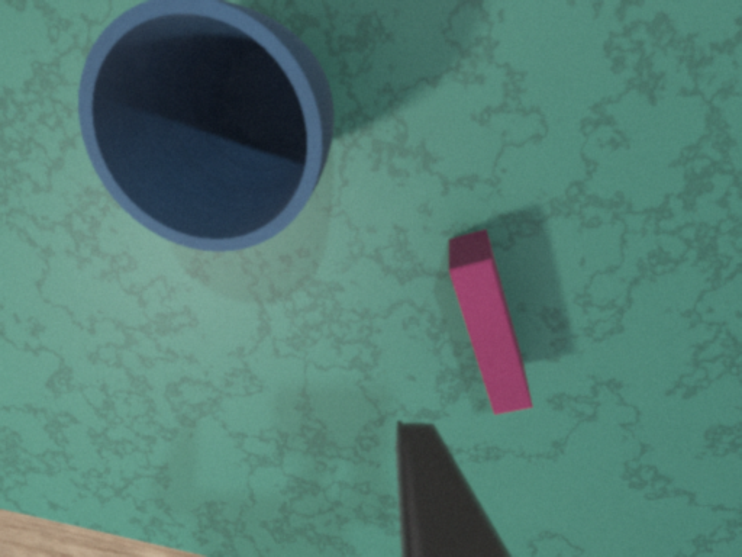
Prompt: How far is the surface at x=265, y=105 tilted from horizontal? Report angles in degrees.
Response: 0

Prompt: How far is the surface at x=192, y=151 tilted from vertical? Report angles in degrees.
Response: 12

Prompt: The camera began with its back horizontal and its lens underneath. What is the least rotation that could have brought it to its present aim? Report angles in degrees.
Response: 26

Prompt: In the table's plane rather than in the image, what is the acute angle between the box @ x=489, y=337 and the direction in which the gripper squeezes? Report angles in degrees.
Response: 70

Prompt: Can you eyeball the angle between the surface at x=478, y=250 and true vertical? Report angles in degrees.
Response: 0

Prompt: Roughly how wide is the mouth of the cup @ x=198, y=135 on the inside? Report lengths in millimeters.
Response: 71

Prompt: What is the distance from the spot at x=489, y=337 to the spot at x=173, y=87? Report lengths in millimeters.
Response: 169

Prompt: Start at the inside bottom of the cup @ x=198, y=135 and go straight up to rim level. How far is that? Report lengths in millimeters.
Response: 82

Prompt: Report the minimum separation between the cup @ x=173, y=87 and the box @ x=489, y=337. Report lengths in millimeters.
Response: 70

